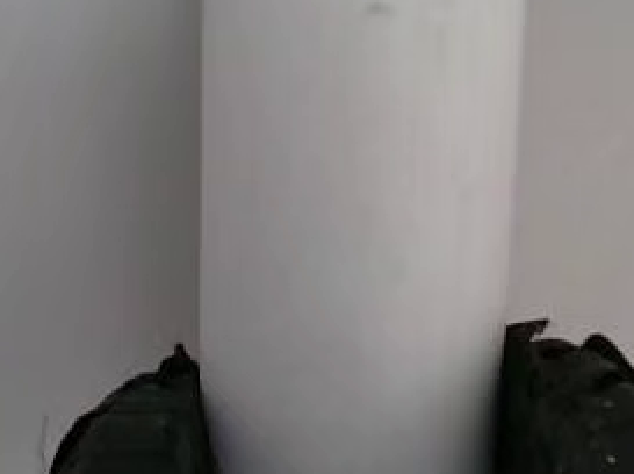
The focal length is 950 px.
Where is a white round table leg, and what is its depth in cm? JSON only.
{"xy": [370, 80], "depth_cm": 7.6}
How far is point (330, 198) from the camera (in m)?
0.079
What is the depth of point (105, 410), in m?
0.088
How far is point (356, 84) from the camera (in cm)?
7.6
